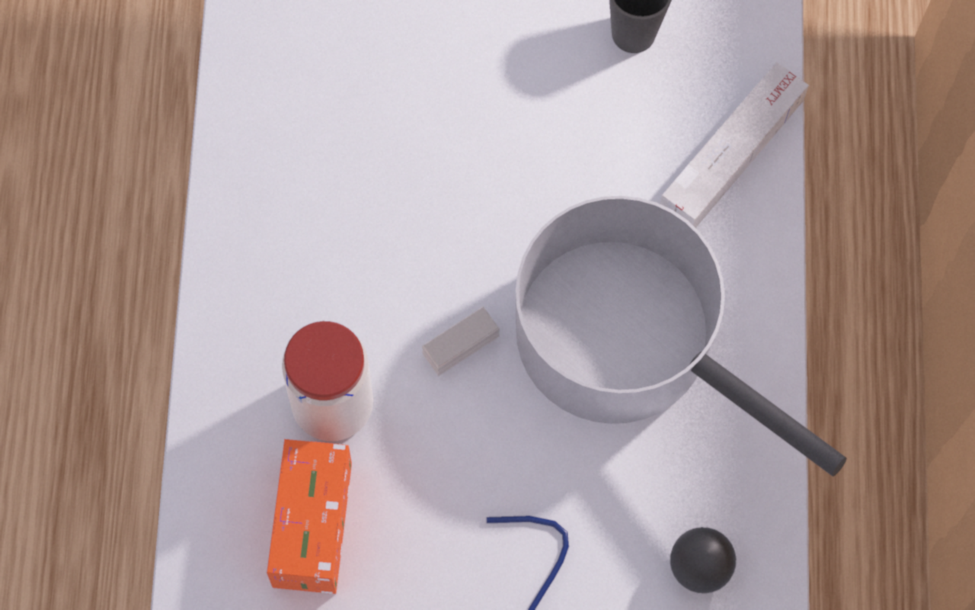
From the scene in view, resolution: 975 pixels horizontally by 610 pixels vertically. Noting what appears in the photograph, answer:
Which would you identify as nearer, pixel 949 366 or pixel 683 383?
pixel 683 383

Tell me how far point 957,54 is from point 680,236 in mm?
853

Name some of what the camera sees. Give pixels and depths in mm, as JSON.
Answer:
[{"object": "jar", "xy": [327, 380], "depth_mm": 2046}, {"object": "box", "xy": [309, 516], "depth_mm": 2084}]

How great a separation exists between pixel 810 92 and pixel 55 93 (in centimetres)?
107.0

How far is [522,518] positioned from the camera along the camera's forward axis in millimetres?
2149

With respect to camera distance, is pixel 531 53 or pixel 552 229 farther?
pixel 531 53

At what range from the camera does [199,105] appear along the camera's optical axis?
2.296 m

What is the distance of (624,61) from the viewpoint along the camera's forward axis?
91.28 inches

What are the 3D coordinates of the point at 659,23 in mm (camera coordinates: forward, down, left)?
(2257, -288, -176)

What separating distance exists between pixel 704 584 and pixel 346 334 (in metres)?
0.412

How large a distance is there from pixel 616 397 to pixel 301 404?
298 millimetres

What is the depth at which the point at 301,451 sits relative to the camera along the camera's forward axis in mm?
2104

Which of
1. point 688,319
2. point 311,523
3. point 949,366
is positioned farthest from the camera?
point 949,366

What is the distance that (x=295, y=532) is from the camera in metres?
2.078

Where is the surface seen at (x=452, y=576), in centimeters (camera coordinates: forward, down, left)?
(213.6, 26.3, 3.4)

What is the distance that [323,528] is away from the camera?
6.824ft

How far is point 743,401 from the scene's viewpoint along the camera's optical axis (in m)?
2.069

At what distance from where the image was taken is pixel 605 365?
220.4 centimetres
